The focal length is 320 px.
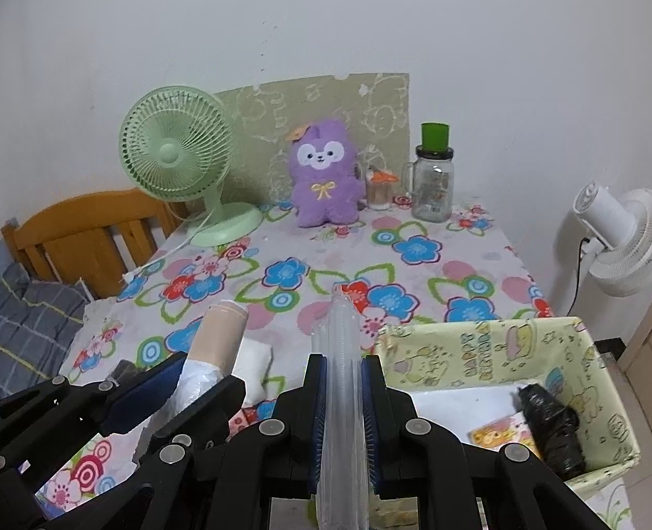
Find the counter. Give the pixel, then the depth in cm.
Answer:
[344, 261], 51.4 cm

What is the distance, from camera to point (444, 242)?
0.53 m

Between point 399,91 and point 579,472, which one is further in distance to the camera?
point 399,91

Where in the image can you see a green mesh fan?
(175,157)

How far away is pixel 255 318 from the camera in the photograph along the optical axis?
1.391 ft

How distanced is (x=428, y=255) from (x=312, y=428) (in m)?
0.46

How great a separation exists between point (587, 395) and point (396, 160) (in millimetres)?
600

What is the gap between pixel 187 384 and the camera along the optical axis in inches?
4.94

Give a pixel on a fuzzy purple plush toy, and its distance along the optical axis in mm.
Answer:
(326, 172), 587 mm

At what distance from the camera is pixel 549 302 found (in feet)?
2.78

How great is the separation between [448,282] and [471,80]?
45.4 cm

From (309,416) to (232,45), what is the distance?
72.0cm

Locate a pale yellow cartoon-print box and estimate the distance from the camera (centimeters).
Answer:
(491,350), 24.7 centimeters

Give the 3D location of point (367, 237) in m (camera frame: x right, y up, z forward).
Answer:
(0.074, 0.049, 0.565)

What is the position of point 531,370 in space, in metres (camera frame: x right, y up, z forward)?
(0.200, -0.100, 0.254)

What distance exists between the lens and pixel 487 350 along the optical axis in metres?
0.25

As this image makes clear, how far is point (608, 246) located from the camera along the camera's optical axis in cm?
53.0

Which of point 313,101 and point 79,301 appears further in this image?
point 79,301

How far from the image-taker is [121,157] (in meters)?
0.47

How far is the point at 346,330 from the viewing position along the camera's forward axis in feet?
0.42

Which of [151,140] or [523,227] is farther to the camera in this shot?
[523,227]
